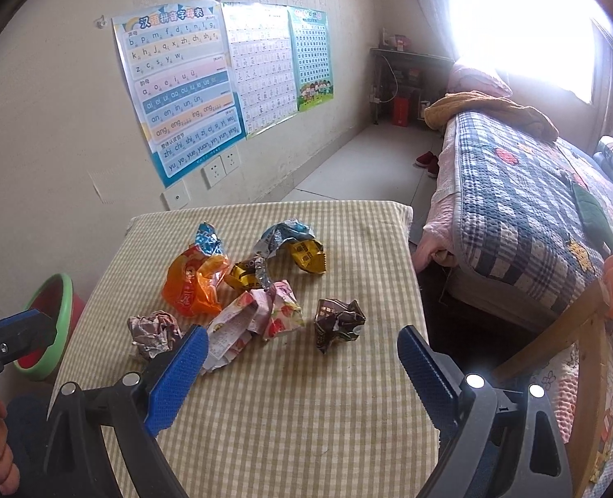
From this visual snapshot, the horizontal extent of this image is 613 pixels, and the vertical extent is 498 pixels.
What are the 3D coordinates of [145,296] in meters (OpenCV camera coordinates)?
(-0.247, 0.071, 0.326)

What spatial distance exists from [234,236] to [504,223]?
1.418 feet

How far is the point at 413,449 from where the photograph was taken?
0.166 meters

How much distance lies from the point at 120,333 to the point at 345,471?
1.124 feet

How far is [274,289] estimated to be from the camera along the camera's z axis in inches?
10.92

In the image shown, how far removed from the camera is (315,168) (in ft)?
4.756

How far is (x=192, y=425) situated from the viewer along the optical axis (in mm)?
198

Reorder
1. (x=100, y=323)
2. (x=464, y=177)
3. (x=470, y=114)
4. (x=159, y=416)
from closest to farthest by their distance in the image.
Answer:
1. (x=159, y=416)
2. (x=100, y=323)
3. (x=464, y=177)
4. (x=470, y=114)

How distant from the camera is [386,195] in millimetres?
1237

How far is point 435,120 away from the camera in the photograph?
1.094 meters

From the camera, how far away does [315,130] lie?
1328 mm

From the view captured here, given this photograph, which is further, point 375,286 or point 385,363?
point 375,286

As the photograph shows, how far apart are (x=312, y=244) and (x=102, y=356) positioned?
35.4 centimetres

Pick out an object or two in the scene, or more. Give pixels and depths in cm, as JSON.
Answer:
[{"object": "dark brown crumpled wrapper", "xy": [339, 322], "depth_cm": 23.9}]

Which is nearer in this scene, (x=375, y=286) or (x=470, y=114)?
(x=375, y=286)

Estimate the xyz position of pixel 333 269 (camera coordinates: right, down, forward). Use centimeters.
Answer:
(3.6, 2.8, 33.5)

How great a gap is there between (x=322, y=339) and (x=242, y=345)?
89 millimetres

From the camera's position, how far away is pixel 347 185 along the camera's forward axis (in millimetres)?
1321
